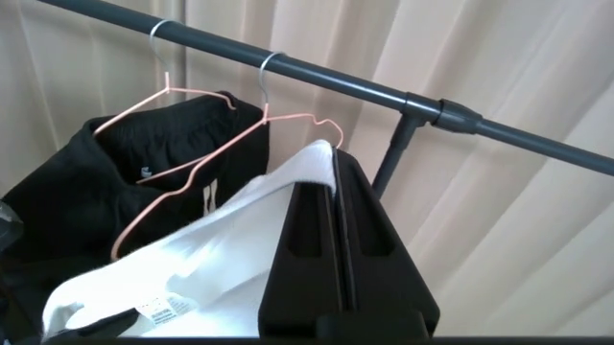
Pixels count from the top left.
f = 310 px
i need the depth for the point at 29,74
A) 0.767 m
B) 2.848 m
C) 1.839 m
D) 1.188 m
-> A)
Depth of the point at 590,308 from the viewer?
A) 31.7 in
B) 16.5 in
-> A)
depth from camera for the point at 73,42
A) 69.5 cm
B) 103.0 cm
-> A)
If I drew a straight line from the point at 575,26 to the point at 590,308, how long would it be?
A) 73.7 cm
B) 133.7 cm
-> A)
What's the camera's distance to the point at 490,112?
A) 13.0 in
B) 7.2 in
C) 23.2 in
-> C)
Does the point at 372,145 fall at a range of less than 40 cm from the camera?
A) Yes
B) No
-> B)
